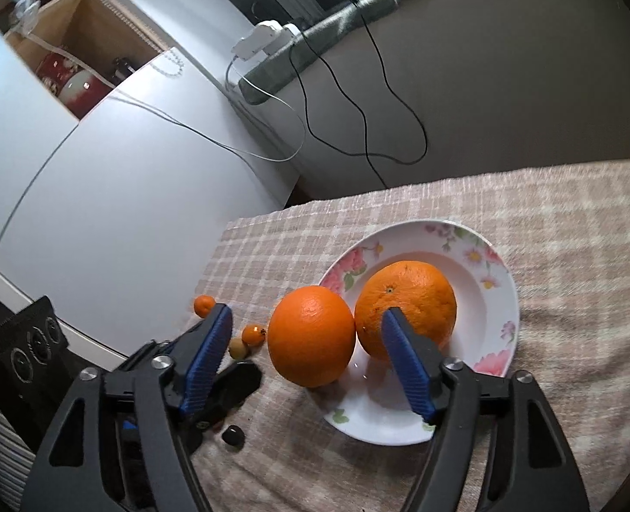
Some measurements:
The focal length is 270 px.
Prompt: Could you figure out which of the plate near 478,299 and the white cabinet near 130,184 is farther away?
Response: The white cabinet

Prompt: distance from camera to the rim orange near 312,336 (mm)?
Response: 163mm

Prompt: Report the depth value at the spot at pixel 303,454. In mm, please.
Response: 186mm

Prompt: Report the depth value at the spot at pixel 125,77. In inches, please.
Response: 17.8in

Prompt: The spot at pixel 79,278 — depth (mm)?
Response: 331mm

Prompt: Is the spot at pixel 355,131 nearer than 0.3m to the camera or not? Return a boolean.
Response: False

